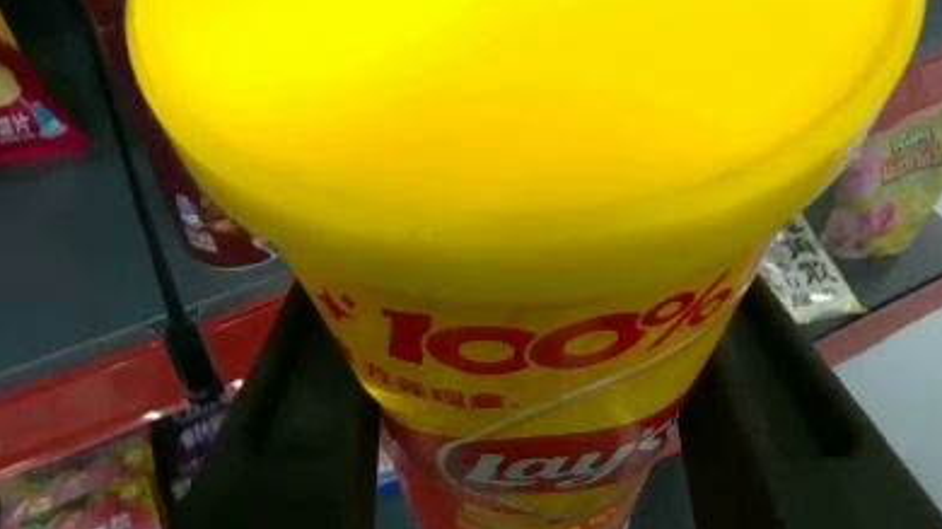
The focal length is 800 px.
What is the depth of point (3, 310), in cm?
39.5
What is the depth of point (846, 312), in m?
0.898
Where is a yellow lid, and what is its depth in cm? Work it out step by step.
Pixel: (522, 25)
Edges: (131, 48), (911, 48)
Apparent span = 911 - 131 = 780 px
True span: about 5.8 cm
Distance from the camera = focal length * true span / apparent span = 800 * 5.8 / 780 = 5.9 cm
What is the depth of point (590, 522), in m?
0.112
